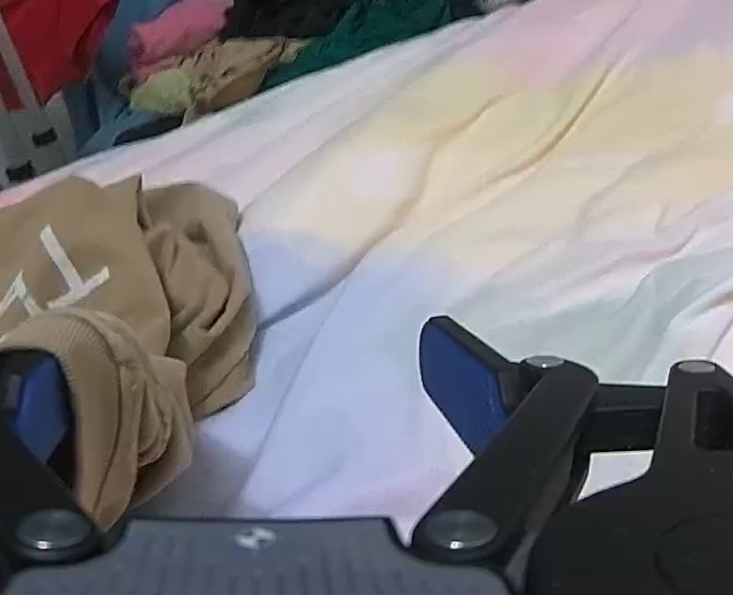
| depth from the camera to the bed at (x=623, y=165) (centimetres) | 45 |
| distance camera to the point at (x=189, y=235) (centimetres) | 40 |
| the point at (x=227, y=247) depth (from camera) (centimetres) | 39 |
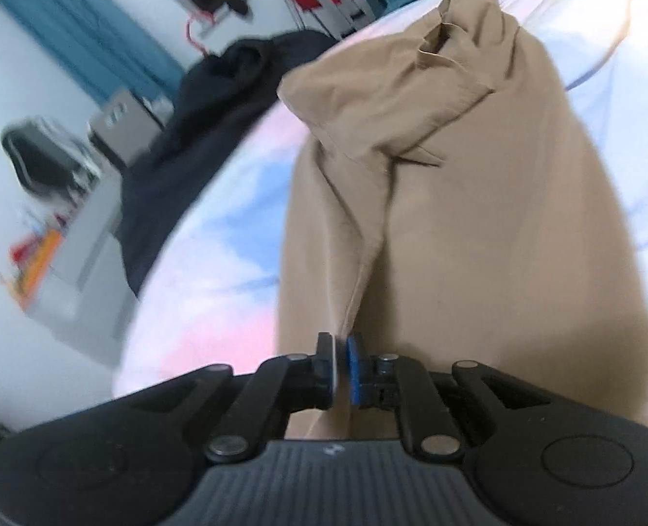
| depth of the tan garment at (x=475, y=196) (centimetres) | 20 |
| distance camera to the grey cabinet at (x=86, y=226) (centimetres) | 107 |
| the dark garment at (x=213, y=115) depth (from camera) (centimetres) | 49 |
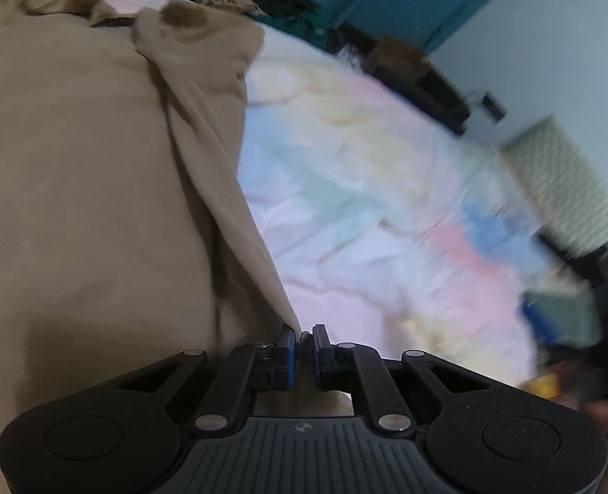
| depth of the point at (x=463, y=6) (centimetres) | 141 |
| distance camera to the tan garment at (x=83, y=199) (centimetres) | 19 |
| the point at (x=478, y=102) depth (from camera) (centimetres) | 147 |
